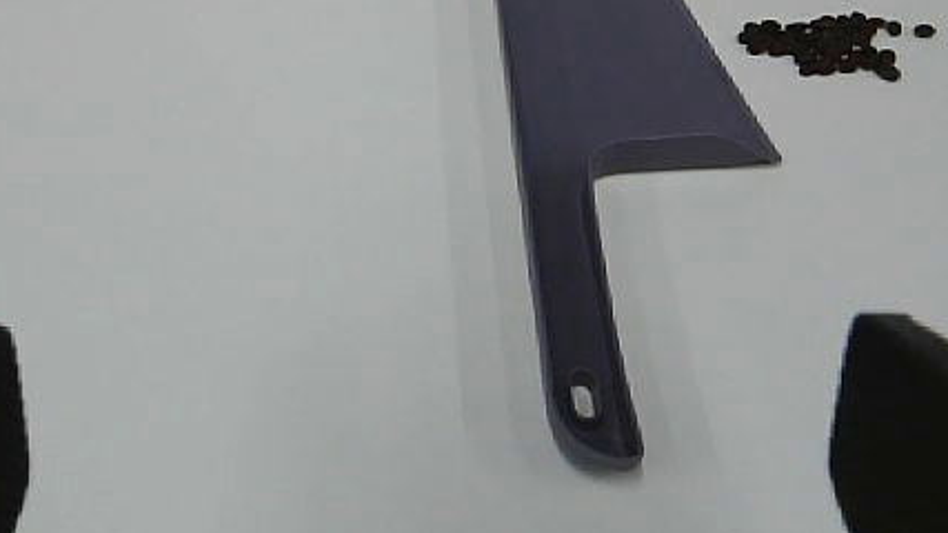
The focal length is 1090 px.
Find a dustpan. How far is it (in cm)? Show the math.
Location: (598, 43)
Edge pixels: (519, 179), (772, 148)
Apparent size = sqrt((772 - 519)^2 + (179 - 148)^2) = 255 px
Physical size ≈ 11.6 cm
Depth = focal length * physical size / apparent size = 1090 * 11.6 / 255 = 49.6 cm
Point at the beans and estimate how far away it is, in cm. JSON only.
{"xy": [827, 43], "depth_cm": 53.8}
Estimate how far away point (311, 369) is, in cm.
41.7
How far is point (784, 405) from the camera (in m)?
0.403
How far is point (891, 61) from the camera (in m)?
0.528
